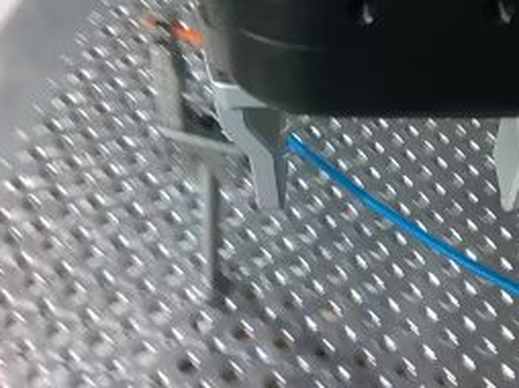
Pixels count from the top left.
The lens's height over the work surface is 296 millimeters.
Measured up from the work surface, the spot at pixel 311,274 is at 0 millimeters.
